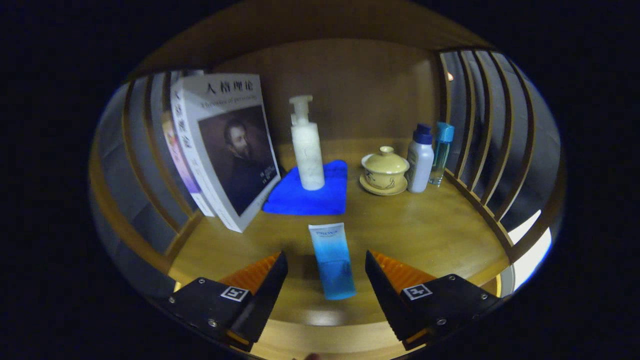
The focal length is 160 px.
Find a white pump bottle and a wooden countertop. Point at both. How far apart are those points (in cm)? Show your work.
White pump bottle: at (307, 144), depth ≈ 23.9 cm
Wooden countertop: at (430, 235), depth ≈ 18.4 cm
Offset across the image ≈ 22.9 cm
Depth offset = 23.9 − 18.4 = 5.5 cm
Straight-line distance = √(offset across the image² + depth offset²) = √(22.9² + 5.5²) = 23.6 cm
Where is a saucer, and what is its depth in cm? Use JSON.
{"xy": [383, 191], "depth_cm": 26.2}
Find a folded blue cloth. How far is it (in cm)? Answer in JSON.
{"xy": [309, 192], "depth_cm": 27.0}
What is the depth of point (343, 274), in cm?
13.5
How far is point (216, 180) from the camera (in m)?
0.176
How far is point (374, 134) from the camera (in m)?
0.327
